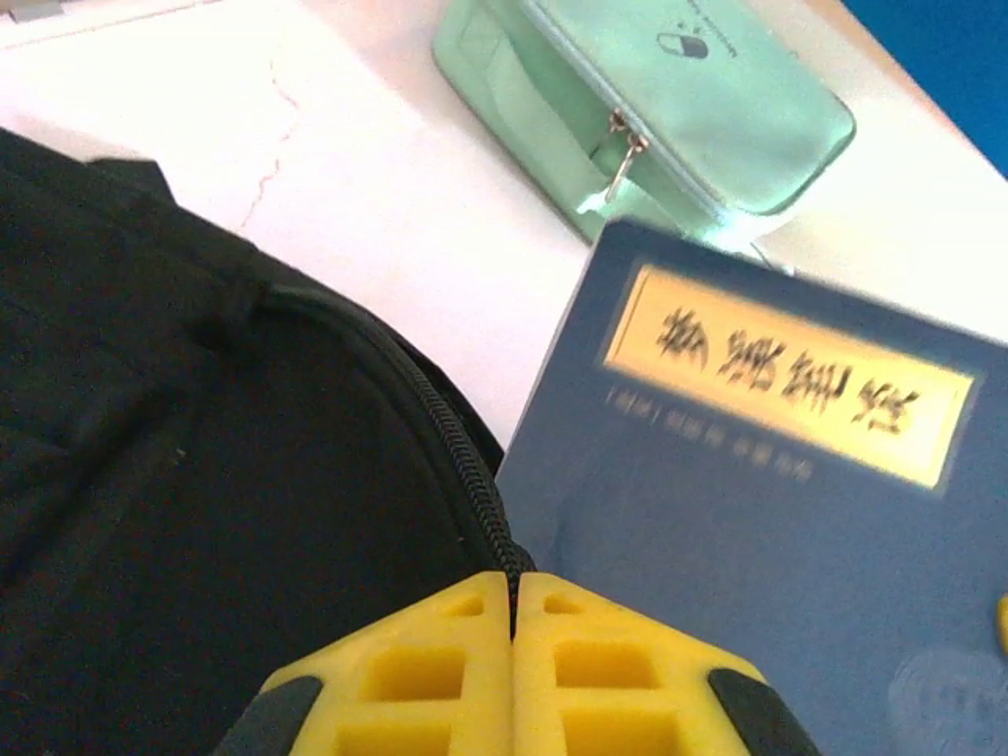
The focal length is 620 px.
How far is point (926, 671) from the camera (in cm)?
14.8
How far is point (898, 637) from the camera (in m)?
0.15
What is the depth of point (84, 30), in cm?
33.2
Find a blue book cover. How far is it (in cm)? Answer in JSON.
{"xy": [758, 455], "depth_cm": 16.2}
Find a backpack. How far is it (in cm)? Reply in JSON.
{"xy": [243, 473], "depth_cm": 22.7}
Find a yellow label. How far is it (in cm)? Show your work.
Location: (876, 405)
Edge pixels: (621, 318), (953, 433)
Apparent size = √((953 - 621)² + (433 - 318)²) = 351 px
Actual size ≈ 9.1 cm
Distance = focal length · actual size / apparent size = 620 · 9.1 / 351 = 16.1 cm
